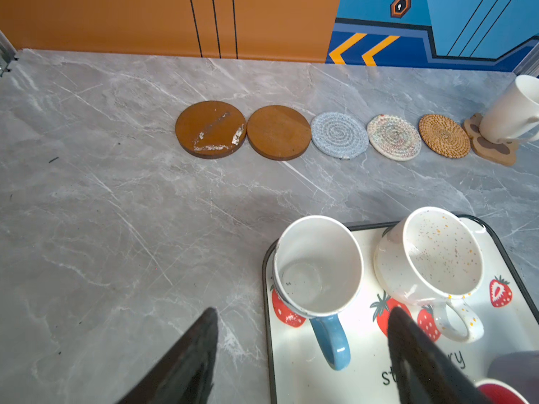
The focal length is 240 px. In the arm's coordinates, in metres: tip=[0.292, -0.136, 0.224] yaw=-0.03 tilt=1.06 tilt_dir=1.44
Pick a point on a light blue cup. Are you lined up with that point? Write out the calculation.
Light blue cup: pixel (319, 268)
Going straight down, the gripper lands at: (268, 344)
Offset right in the picture ≈ 0.056 m
Offset up in the picture ≈ 0.074 m
Picture right, in the arm's axes = (cos(yaw), sin(yaw)) = (cos(-0.03), sin(-0.03)) = (1.000, -0.030)
Picture up, in the arm's axes = (-sin(yaw), cos(yaw)) = (0.030, 1.000)
Move = offset right × picture right + offset up × picture up = 0.056 × (1.000, -0.030) + 0.074 × (0.030, 1.000) = (0.058, 0.072) m
Target = tip + move = (0.292, -0.136) + (0.058, 0.072) = (0.350, -0.064) m
Length of the move = √(0.058² + 0.072²) = 0.092 m
Lined up (within 0.02 m)? 0.092 ≥ 0.02, so no
